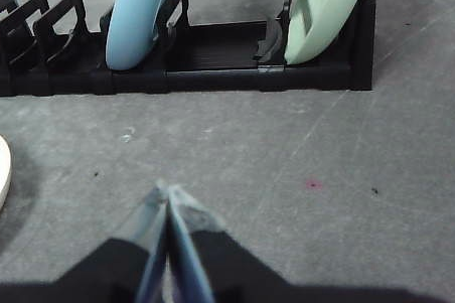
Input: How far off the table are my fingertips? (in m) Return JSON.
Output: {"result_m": 0.127}
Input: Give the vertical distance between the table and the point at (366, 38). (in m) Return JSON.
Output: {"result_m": 0.045}
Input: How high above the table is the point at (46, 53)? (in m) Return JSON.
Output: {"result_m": 0.039}
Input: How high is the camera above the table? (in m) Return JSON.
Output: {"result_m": 0.219}
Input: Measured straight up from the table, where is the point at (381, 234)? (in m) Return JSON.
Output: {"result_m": 0.000}
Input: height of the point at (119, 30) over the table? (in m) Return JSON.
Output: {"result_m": 0.080}
